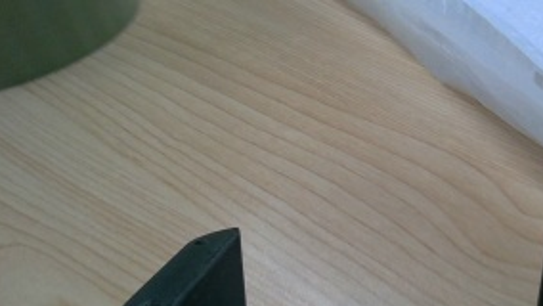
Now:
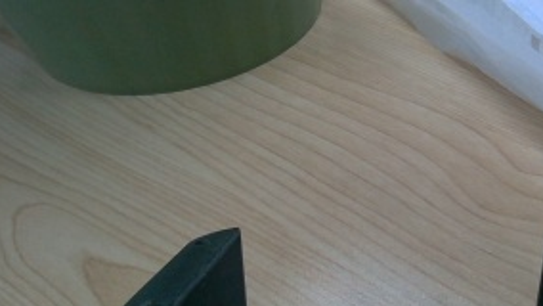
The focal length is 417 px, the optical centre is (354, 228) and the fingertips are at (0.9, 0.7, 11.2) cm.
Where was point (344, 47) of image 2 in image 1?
[340, 76]
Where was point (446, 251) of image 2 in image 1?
[448, 304]
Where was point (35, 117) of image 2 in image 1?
[14, 147]
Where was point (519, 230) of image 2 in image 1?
[523, 279]
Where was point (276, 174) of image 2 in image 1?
[268, 215]
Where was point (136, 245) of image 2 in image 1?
[117, 293]
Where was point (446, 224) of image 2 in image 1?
[447, 273]
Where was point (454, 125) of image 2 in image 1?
[455, 163]
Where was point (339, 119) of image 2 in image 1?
[335, 154]
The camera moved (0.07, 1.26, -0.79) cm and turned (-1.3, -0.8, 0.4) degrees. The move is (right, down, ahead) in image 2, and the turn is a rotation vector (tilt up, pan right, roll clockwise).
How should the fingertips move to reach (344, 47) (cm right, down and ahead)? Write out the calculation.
In image 1: (340, 76)
Lens distortion: small
With the camera's turn undone = (340, 76) rotated by (1.3, 0.8, -0.4) degrees = (345, 65)
Disparity in y = 65 - 47 = 18 px
Pixels from centre = 65 - 228 = -163 px
Depth = (focal length × move down - pixels from centre × move ahead) / disparity = (417 × 1.26 - (-163) × (-0.79)) / 18 = (525.42 - 128.77) / 18 = 396.65 / 18 = 22.0 cm
Right of the camera = (x - centre x) × depth / focal length = (344 - 354) × 22.0 / 417 = -0.5 cm
Down from the camera = (y - centre y) × depth / focal length = (47 - 228) × 22.0 / 417 = -9.5 cm
Offset = (right, down, depth) - fingertips = (-0.5, -9.5, 22.0) - (0.9, 0.7, 11.2) = (-1.4, -10.2, 10.8) cm
Is that point where the fingertips would close? no
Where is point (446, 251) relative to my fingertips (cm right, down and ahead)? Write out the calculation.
In image 1: (448, 304)
Lens distortion: small
With the camera's turn undone = (448, 304) rotated by (1.3, 0.8, -0.4) degrees = (454, 294)
Disparity in y = 294 - 251 = 43 px
Pixels from centre = 294 - 228 = 66 px
Depth = (focal length × move down - pixels from centre × move ahead) / disparity = (417 × 1.26 - 66 × (-0.79)) / 43 = (525.42 - (-52.14)) / 43 = 577.56 / 43 = 13.4 cm
Right of the camera = (x - centre x) × depth / focal length = (446 - 354) × 13.4 / 417 = 3.0 cm
Down from the camera = (y - centre y) × depth / focal length = (251 - 228) × 13.4 / 417 = 0.7 cm
Offset = (right, down, depth) - fingertips = (3.0, 0.7, 13.4) - (0.9, 0.7, 11.2) = (2.1, 0.0, 2.2) cm
Is that point where the fingertips would close? no
